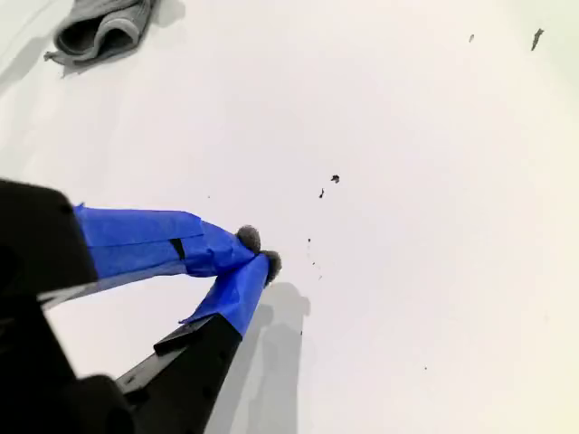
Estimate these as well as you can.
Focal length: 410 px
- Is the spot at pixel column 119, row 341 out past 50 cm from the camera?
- No.
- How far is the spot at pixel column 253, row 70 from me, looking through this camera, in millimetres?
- Around 223 mm.
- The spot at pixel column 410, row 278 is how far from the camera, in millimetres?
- Around 149 mm.
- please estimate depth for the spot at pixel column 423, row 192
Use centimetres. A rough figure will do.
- Around 16 cm.
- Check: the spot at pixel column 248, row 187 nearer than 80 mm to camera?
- No.
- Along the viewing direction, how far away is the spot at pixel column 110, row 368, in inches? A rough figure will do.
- Around 7 in.
